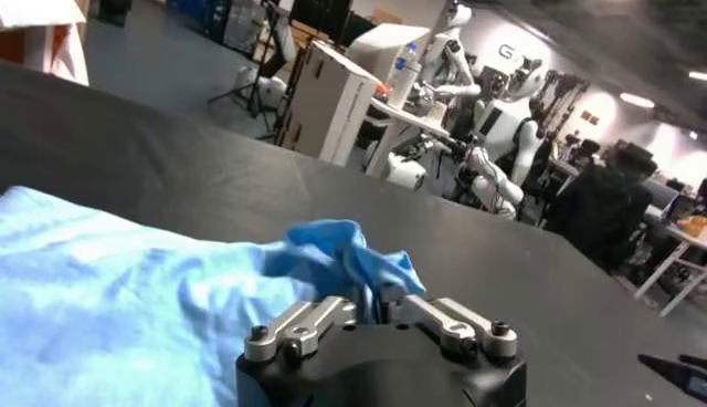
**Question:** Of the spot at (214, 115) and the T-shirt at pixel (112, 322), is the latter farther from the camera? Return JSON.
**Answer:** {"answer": false}

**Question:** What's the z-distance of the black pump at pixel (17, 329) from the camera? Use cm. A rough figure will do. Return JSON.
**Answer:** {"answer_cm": null}

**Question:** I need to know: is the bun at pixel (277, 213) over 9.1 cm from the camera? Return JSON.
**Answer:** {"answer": null}

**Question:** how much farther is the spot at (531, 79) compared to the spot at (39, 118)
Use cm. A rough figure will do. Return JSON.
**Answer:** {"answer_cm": 151}

